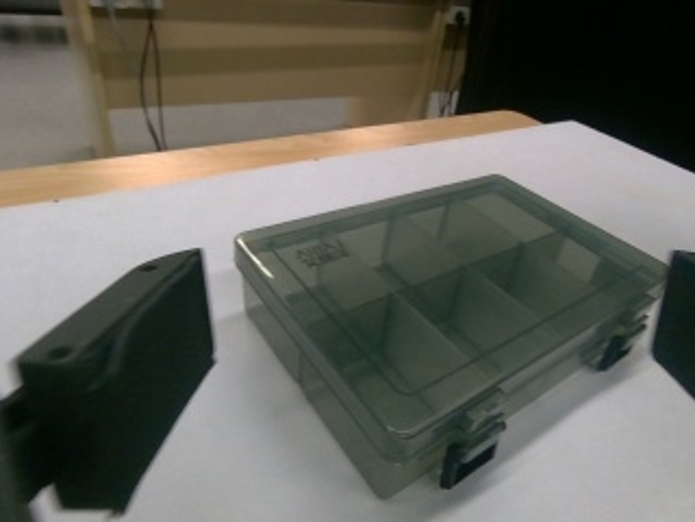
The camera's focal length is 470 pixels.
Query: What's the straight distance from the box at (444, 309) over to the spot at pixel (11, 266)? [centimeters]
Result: About 24 cm, straight-line.
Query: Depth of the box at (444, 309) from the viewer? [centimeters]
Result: 21 cm.
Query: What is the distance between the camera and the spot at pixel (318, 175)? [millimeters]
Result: I'd say 405 mm.
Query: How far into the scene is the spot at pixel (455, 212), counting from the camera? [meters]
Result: I'd say 0.29 m.
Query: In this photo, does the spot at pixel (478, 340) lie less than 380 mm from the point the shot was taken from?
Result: Yep
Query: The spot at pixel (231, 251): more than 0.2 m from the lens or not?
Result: Yep
